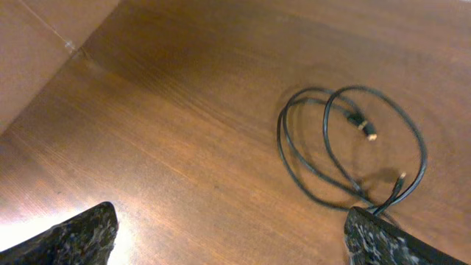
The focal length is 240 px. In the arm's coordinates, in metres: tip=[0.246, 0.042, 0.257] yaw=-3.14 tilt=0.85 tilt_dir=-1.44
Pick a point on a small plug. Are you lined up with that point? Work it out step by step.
Small plug: pixel (355, 118)
Going straight down, the gripper lands at: (262, 227)
Error right in the image ~ 0.152 m
Error up in the image ~ 0.161 m
Image right, in the arm's axes = (cos(yaw), sin(yaw)) = (cos(-3.14), sin(-3.14)) = (-1.000, -0.002)
Image up, in the arm's axes = (-sin(yaw), cos(yaw)) = (0.002, -1.000)
Move = error right * image right + error up * image up = 0.152 * (-1.000, -0.002) + 0.161 * (0.002, -1.000) = (-0.152, -0.161) m
New position = tip + move = (0.246, 0.042) + (-0.152, -0.161) = (0.094, -0.119) m
Length of the move = sqrt((-0.152)**2 + (-0.161)**2) = 0.221 m
Lined up (within 0.02 m)? 0.221 >= 0.02, so no
